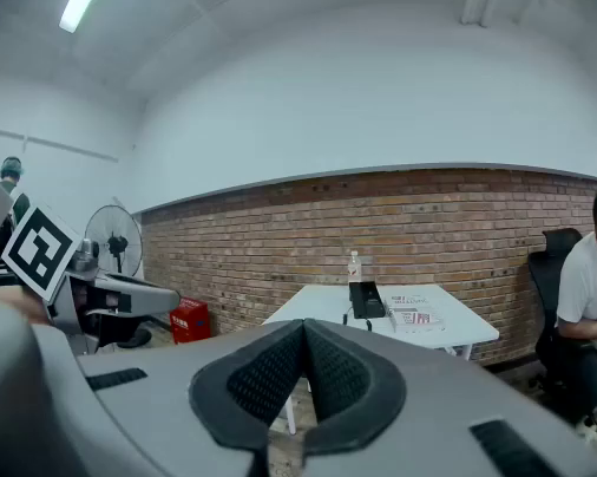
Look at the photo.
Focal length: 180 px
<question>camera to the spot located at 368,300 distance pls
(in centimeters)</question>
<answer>From the lens, the spot located at 368,300 is about 67 centimetres away.</answer>
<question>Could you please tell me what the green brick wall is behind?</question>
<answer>The brick wall is actually reddish-brown rather than green, and it is behind the table.</answer>
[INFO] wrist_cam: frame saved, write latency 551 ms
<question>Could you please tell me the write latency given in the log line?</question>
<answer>551 ms</answer>
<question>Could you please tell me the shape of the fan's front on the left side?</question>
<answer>It is round.</answer>
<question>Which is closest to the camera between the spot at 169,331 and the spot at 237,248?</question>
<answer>In this photo, of the spot at 169,331 and the spot at 237,248, the one closer to the camera is the spot at 237,248.</answer>
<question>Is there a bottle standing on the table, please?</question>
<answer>Yes, there is a bottle standing on the table.</answer>
